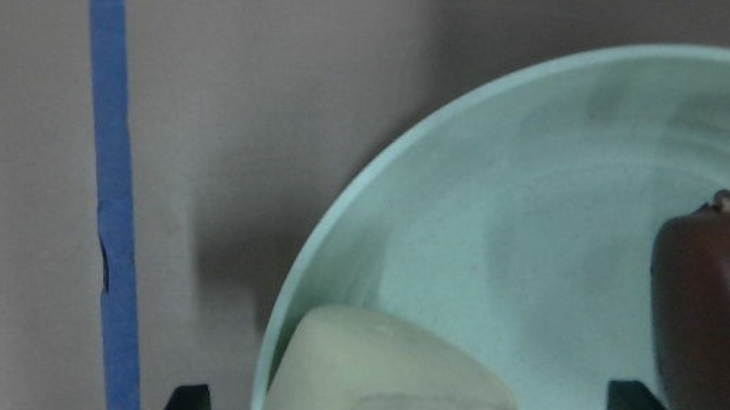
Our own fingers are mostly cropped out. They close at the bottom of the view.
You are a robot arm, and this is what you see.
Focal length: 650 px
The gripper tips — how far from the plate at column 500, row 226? 0.053 meters
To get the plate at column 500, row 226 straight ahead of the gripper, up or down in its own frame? up
